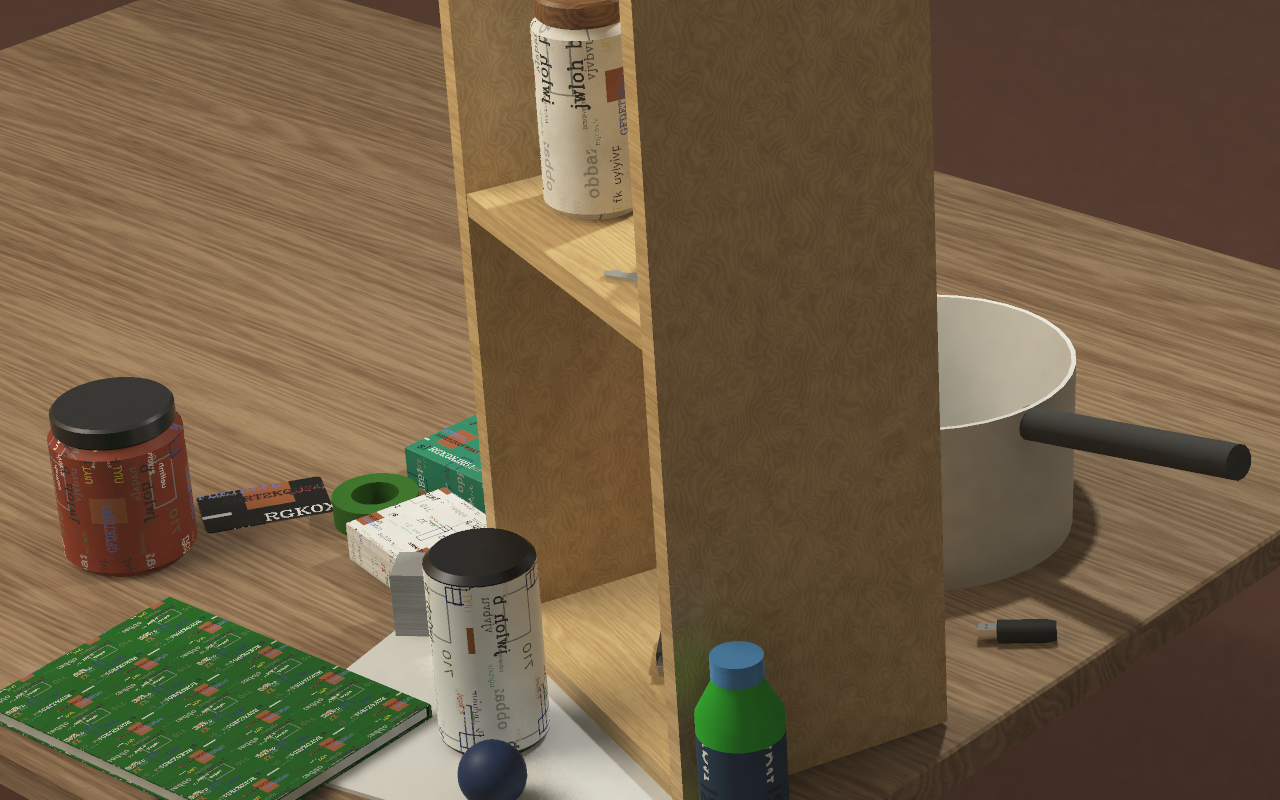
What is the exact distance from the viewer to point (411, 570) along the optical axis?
2132 mm

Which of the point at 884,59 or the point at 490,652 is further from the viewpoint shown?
the point at 490,652

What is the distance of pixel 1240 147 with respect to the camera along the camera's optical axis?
4.684 m

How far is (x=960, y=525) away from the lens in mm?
2141

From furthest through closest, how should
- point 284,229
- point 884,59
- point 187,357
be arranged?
point 284,229 > point 187,357 > point 884,59

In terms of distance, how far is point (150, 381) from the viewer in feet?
7.398

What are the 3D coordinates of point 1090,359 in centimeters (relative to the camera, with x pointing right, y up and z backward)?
(32.0, 2.9, -244.5)

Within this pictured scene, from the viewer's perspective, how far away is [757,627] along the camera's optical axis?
75.77 inches

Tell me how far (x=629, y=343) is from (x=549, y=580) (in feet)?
0.524

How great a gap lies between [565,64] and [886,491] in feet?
0.981

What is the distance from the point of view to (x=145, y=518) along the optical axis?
2.222 metres

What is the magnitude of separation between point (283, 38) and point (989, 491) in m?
1.209

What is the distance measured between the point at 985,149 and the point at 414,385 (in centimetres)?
237.1

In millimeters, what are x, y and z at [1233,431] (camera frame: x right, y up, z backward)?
(402, -21, -2332)

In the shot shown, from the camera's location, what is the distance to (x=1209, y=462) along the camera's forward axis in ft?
6.584

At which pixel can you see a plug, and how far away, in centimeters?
[1019,631], 209.1 centimeters

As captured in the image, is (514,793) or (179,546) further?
(179,546)

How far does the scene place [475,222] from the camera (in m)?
2.018
